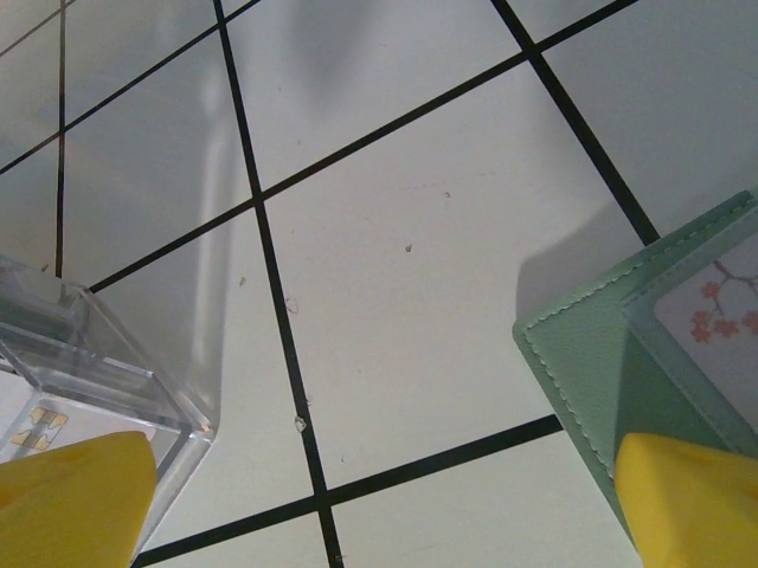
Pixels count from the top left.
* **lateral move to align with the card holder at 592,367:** right 4.7 centimeters
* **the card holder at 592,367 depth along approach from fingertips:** 1.8 centimeters
